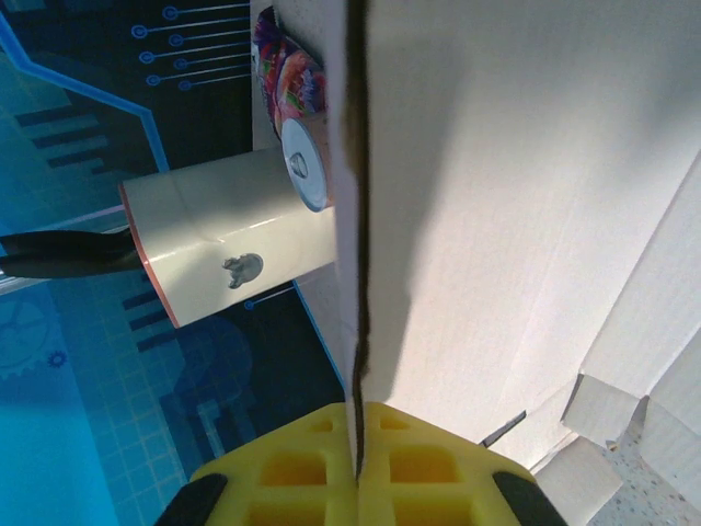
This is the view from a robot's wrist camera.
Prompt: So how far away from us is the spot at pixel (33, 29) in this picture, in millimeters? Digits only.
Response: 452

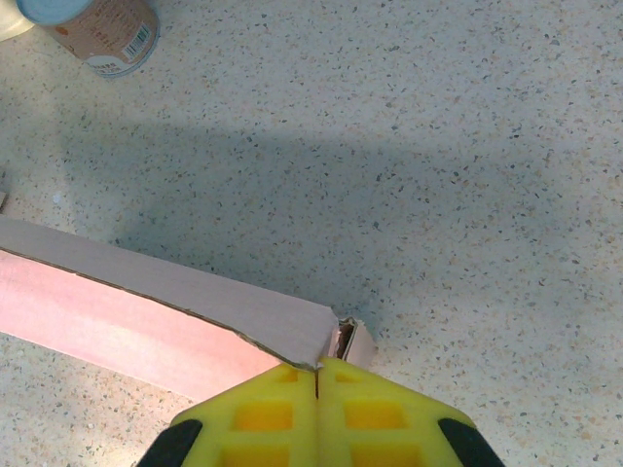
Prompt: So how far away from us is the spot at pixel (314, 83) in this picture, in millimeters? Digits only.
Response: 274

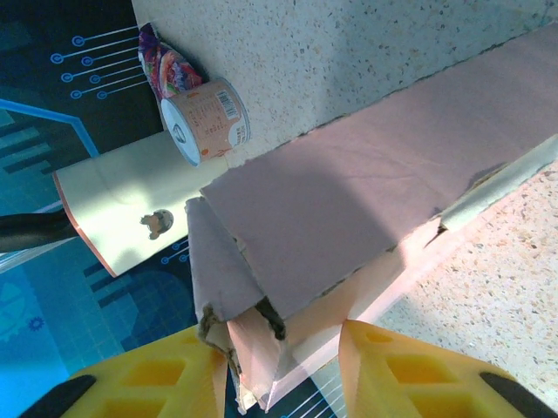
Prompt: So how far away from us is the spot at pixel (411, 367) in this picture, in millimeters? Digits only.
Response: 72

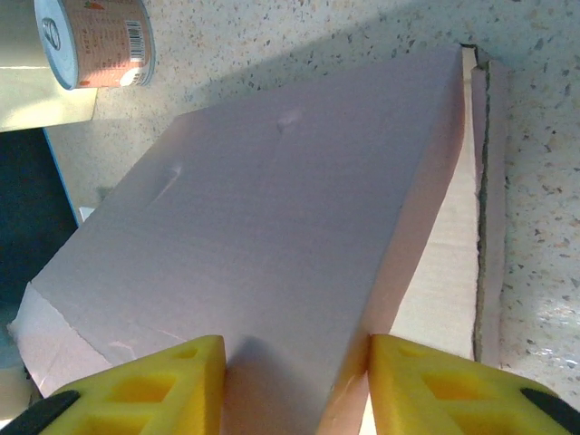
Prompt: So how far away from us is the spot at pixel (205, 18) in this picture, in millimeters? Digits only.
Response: 233

